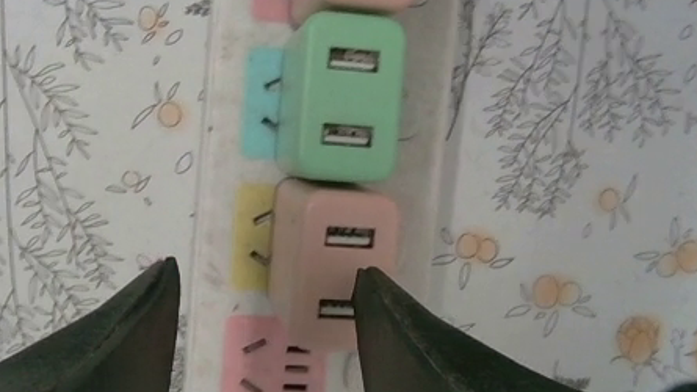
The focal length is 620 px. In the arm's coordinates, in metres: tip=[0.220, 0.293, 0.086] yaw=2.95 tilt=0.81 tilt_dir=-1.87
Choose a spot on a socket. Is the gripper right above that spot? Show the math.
Socket: pixel (218, 203)
Where the gripper would land: (251, 251)
Offset right in the image ≈ -0.010 m
Offset up in the image ≈ 0.015 m
Image right, in the arm's axes = (cos(yaw), sin(yaw)) = (cos(2.95), sin(2.95)) = (-0.982, 0.190)
Image up, in the arm's axes = (-sin(yaw), cos(yaw)) = (-0.190, -0.982)
Move = offset right × image right + offset up × image up = -0.010 × (-0.982, 0.190) + 0.015 × (-0.190, -0.982) = (0.007, -0.017) m
New position = tip + move = (0.220, 0.293) + (0.007, -0.017) = (0.227, 0.276) m
Length of the move = √(0.007² + (-0.017)²) = 0.018 m
Lined up (within 0.02 m)? 0.018 < 0.02, so yes
